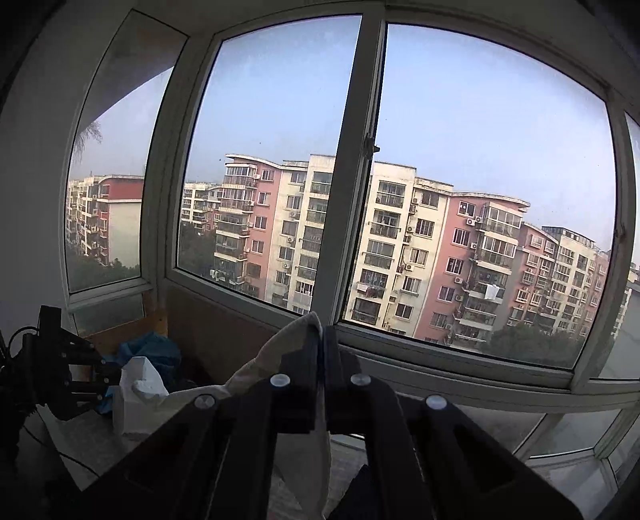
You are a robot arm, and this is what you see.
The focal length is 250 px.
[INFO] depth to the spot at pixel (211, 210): 29.0 inches
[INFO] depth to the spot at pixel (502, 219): 19.0 inches
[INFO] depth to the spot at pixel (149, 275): 32.1 inches
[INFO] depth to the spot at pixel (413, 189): 21.6 inches
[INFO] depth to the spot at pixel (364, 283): 25.0 inches
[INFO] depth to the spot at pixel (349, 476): 22.3 inches
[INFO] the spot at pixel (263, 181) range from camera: 26.0 inches
